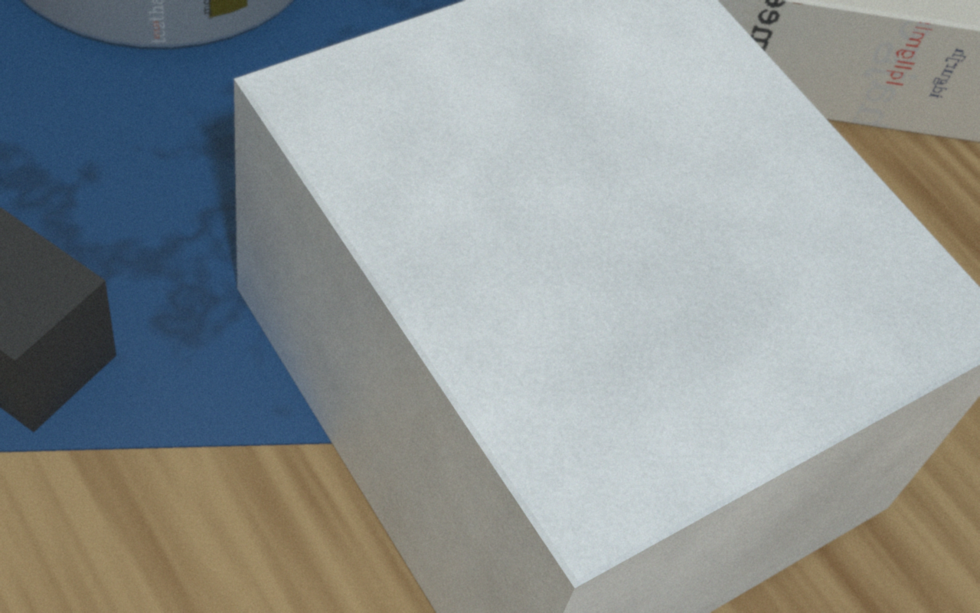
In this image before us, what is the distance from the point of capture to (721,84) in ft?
0.902

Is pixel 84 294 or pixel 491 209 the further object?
pixel 84 294

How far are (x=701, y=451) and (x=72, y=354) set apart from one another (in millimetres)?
131

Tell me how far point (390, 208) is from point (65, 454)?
3.67 inches

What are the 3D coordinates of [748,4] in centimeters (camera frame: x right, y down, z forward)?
(6.2, -7.2, 33.9)

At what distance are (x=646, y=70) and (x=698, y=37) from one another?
15 mm

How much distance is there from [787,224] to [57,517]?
152mm

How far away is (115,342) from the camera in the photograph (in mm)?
304

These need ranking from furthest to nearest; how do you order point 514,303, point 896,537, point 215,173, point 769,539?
point 215,173
point 896,537
point 769,539
point 514,303

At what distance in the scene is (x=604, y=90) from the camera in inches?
10.62

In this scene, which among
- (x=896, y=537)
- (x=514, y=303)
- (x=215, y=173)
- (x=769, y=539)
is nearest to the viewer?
(x=514, y=303)

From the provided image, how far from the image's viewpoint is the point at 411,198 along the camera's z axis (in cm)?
24.9

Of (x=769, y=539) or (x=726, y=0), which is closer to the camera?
(x=769, y=539)

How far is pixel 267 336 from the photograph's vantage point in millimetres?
308

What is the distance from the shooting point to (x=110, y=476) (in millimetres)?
287

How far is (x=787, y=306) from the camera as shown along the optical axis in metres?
0.247

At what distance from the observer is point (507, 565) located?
0.233 metres

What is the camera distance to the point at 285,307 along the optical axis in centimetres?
28.8

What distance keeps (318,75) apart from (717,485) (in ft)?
0.344

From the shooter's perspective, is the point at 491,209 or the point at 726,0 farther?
the point at 726,0

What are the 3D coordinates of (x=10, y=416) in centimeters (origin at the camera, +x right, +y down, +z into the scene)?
(-9.8, 2.2, 29.0)

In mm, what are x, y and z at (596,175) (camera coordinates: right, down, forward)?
(19, -24, 257)

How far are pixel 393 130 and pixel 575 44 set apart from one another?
0.142 feet
